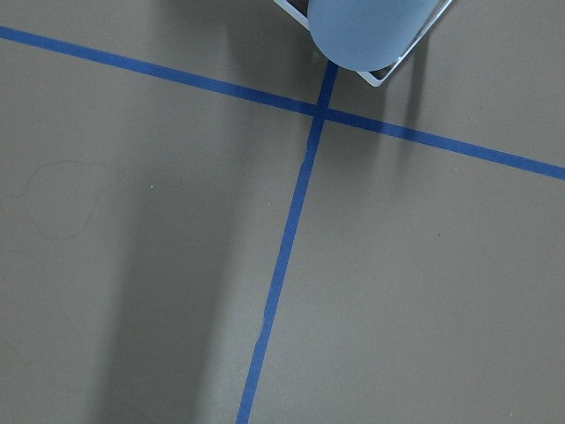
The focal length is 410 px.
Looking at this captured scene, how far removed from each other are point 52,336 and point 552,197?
1.487 ft

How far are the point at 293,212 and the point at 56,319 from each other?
0.227m

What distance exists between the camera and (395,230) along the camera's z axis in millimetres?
355

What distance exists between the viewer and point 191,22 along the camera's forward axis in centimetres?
34.8

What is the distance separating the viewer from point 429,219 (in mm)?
354

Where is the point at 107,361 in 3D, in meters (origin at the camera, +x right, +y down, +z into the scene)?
(-0.154, 0.133, 0.356)

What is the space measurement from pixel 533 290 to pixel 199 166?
12.25 inches

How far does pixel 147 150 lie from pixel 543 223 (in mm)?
350

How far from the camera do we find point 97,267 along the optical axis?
0.354m

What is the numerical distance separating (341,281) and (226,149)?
0.498 feet

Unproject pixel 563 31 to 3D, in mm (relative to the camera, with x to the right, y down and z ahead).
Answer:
(243, -155, 350)

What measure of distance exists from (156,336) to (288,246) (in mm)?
139

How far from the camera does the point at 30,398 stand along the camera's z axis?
1.171ft

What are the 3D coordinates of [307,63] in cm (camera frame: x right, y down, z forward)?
(2.1, -12.7, 35.0)

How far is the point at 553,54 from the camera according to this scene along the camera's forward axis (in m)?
0.351

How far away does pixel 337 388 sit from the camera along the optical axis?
1.176ft

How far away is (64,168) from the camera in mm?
351

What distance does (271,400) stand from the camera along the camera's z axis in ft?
1.175
